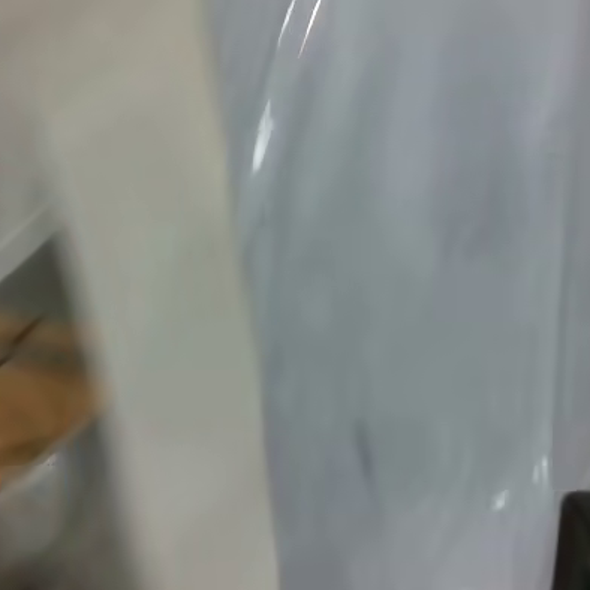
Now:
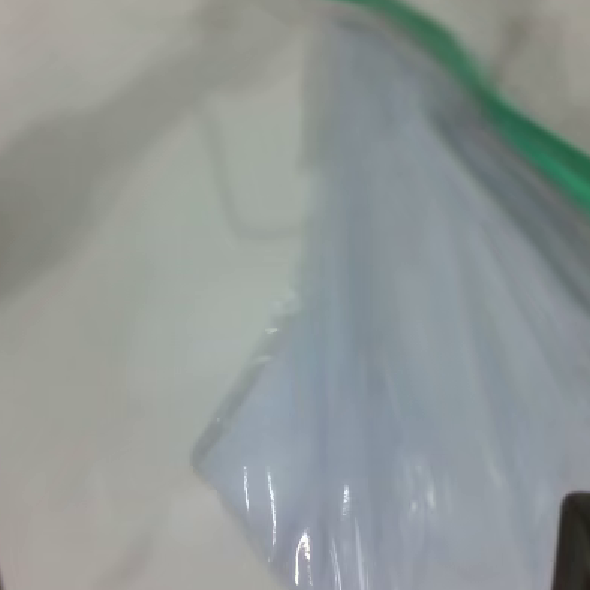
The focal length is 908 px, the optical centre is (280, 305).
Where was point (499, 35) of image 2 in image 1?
out of view
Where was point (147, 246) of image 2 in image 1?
out of view
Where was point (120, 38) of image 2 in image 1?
out of view
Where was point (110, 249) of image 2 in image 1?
out of view
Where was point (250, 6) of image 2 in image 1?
out of view
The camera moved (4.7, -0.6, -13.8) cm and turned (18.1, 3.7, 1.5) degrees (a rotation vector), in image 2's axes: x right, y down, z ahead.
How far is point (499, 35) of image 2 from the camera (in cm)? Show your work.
Same point in image 1: out of view, so can't triangulate
Estimated depth ≈ 38.7 cm
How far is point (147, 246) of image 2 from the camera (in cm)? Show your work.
Same point in image 1: out of view, so can't triangulate
Estimated depth ≈ 48.5 cm
